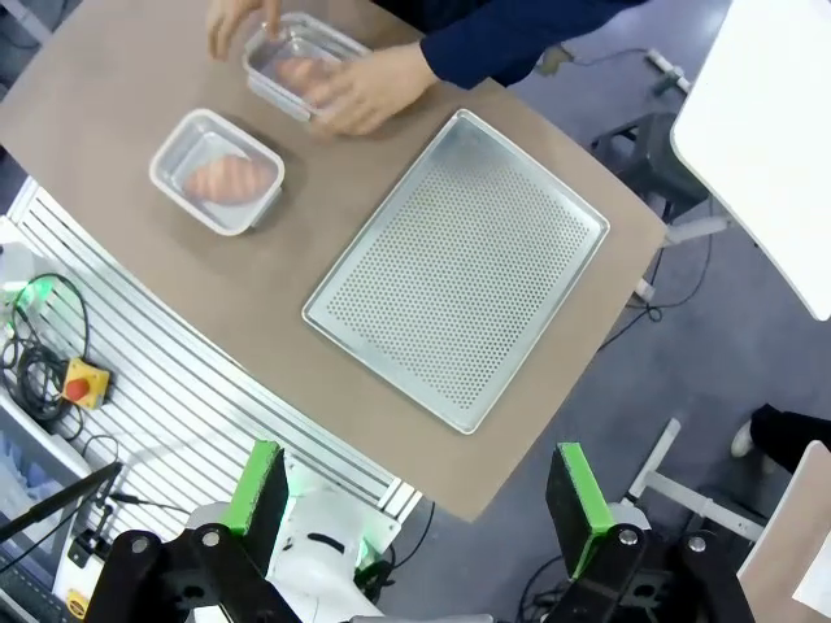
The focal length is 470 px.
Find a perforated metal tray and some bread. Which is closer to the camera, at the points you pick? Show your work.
Perforated metal tray: pixel (448, 286), depth ≈ 68.7 cm
Bread: pixel (231, 181), depth ≈ 61.4 cm
Comparison: 61.4 < 68.7
Closer to the camera: bread
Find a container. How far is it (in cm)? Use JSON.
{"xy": [203, 136], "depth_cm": 63.8}
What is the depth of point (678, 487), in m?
1.392
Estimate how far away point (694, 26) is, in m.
1.753
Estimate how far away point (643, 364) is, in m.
1.694
